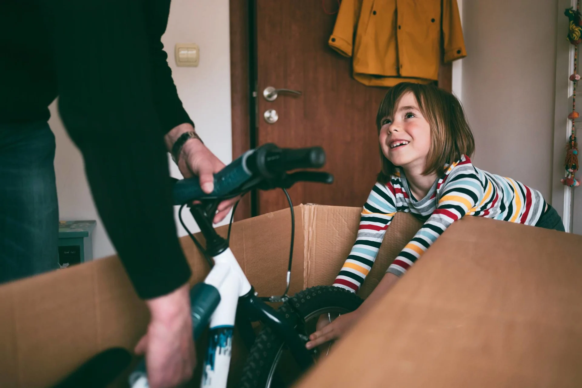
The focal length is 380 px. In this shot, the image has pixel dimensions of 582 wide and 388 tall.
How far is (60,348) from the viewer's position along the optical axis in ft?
1.18

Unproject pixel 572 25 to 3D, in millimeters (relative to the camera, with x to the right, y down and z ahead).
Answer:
(968, -578, 1311)

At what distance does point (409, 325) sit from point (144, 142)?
9.1 inches

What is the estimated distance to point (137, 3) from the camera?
300 millimetres

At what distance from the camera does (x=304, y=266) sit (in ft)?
2.87

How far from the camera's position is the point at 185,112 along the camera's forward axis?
574 mm

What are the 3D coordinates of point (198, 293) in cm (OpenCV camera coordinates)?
(-11, 11, 44)

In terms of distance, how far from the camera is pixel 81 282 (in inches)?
14.8

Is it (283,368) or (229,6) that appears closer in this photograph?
(283,368)

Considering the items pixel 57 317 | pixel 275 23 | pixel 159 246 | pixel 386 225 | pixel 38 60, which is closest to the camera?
pixel 159 246

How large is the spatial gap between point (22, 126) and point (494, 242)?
70 cm

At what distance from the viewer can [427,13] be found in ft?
5.82

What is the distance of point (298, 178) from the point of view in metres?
0.37

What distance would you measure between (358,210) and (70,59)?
70 centimetres

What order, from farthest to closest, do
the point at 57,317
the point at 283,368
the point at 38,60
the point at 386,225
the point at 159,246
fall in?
the point at 386,225, the point at 283,368, the point at 38,60, the point at 57,317, the point at 159,246

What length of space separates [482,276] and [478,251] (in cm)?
9

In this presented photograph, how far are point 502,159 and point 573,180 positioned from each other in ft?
1.25

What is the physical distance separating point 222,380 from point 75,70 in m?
0.37

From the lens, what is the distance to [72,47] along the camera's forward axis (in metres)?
0.27

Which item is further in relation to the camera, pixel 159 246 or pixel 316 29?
pixel 316 29

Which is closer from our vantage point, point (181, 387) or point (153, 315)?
point (153, 315)

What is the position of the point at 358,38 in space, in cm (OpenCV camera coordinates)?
(29, -66, 163)

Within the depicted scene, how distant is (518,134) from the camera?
1645 mm
